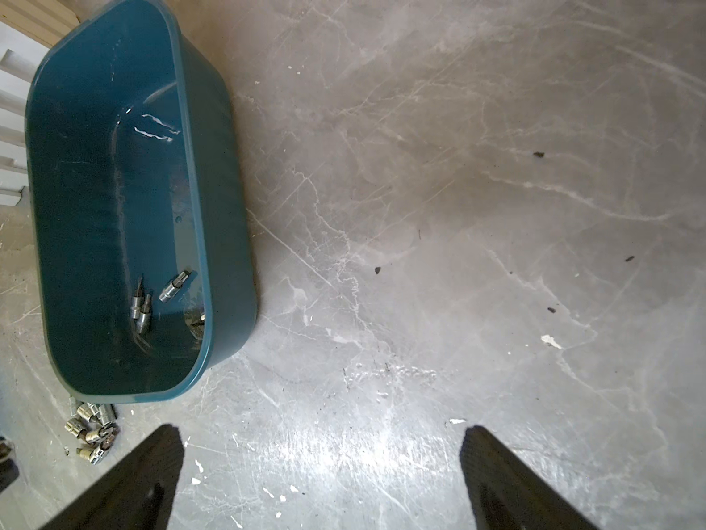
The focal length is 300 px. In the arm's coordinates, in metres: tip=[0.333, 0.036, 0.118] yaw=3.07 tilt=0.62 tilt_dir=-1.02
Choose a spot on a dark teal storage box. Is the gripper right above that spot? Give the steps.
Dark teal storage box: at (138, 196)
Spot straight below the gripper: (382, 355)
Gap right in the picture ≈ -0.224 m
Gap up in the picture ≈ 0.117 m
Picture right, in the arm's axes = (cos(yaw), sin(yaw)) = (cos(3.07), sin(3.07)) = (-0.997, 0.072)
Picture up, in the arm's axes = (-sin(yaw), cos(yaw)) = (-0.072, -0.997)
Move = gap right * picture right + gap up * picture up = -0.224 * (-0.997, 0.072) + 0.117 * (-0.072, -0.997) = (0.215, -0.133) m
New position = tip + move = (0.333, 0.036) + (0.215, -0.133) = (0.548, -0.097) m
Length of the move = sqrt(0.215^2 + (-0.133)^2) = 0.253 m
Lined up (within 0.02 m)? 0.253 >= 0.02, so no
